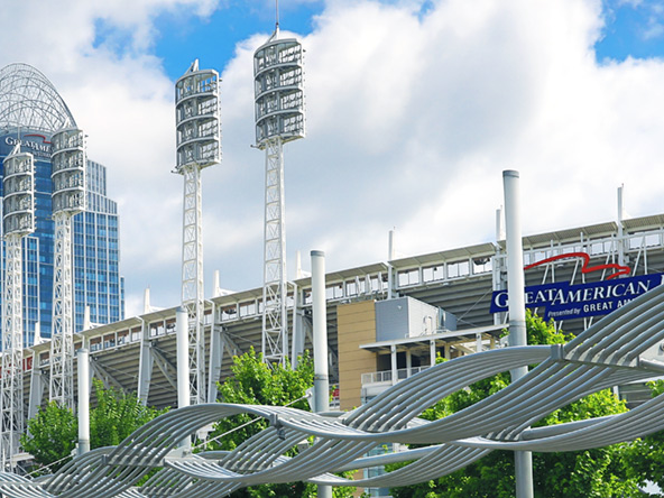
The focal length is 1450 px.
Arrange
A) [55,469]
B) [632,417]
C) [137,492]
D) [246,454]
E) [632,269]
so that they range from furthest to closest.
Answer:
[632,269], [55,469], [137,492], [246,454], [632,417]

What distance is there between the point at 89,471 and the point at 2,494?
442 cm

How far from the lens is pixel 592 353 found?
53.1 feet

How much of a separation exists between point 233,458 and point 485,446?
539cm

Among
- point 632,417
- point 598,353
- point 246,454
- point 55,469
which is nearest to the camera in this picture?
point 598,353

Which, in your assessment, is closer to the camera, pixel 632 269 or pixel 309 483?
pixel 309 483

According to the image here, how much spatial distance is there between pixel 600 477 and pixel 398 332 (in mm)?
48106

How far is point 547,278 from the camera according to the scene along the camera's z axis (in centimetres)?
7618

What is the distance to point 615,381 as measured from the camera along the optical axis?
18904 millimetres

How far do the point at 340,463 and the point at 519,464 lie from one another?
124 inches

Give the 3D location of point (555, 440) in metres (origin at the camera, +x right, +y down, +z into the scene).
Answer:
(3.30, 2.83, 21.97)

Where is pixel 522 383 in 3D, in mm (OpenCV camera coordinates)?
(2360, 1674, 18472)

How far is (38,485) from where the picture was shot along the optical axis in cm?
3126

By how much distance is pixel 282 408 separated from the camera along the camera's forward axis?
23.4 m

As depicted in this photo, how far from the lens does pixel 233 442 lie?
1443 inches

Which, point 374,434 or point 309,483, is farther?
point 309,483

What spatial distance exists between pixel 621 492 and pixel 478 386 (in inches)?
148

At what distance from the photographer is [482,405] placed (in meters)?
19.4

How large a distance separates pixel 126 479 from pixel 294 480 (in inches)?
156

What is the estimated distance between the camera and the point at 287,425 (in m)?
22.6

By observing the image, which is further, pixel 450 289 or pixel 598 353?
pixel 450 289

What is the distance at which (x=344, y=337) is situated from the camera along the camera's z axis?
77.6 meters

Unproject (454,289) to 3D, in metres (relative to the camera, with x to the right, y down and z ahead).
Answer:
(6.69, 2.24, 80.72)
